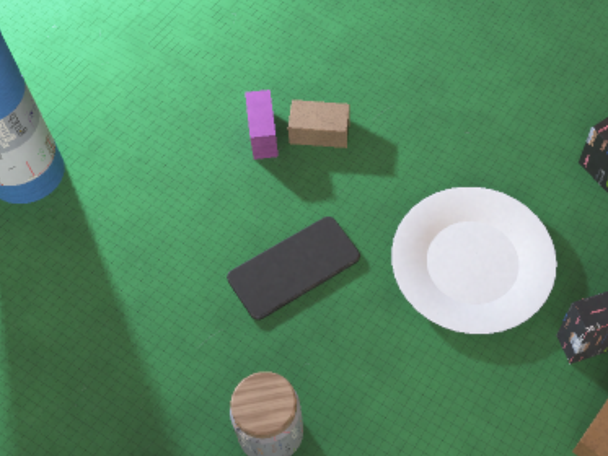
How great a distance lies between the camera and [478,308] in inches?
39.80

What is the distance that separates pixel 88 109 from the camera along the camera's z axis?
1.175 m

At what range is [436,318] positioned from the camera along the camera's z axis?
99.9cm

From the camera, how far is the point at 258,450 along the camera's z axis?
2.963 feet

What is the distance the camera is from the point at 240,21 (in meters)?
1.236

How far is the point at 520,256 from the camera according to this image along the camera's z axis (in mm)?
1041

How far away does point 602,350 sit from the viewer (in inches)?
38.42

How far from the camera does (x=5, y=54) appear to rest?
94.3 centimetres
